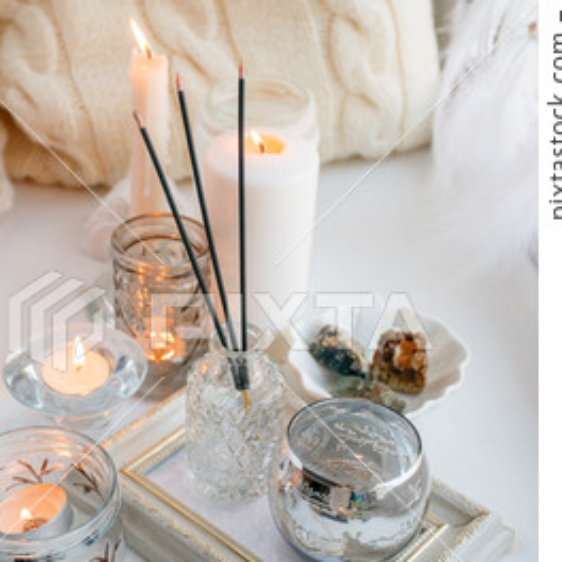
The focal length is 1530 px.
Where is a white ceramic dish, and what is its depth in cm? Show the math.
Position in the image: (328, 382)
Endpoints: (288, 358), (465, 365)
Span in the image = sqrt((465 - 288)**2 + (365 - 358)**2) = 177 px
Physical span ~ 11.0 cm
Distance = focal length * physical span / span in the image = 1530 * 11.0 / 177 = 95.1 cm
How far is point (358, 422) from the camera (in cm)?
83.5
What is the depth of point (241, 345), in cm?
85.8
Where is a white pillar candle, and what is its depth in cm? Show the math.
Position in the image: (265, 211)
Endpoints: (256, 130), (260, 318)
Span in the image = sqrt((260 - 256)**2 + (318 - 130)**2) = 188 px
Physical span ~ 11.9 cm
Distance = focal length * physical span / span in the image = 1530 * 11.9 / 188 = 96.8 cm
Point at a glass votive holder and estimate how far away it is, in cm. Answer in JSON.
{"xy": [39, 524], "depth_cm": 83.2}
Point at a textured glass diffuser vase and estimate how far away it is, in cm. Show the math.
Position in the image: (233, 422)
Endpoints: (228, 501), (250, 331)
Span in the image = sqrt((250 - 228)**2 + (501 - 331)**2) = 171 px
Physical span ~ 9.7 cm
Distance = focal length * physical span / span in the image = 1530 * 9.7 / 171 = 86.8 cm
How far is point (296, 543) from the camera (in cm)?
82.5
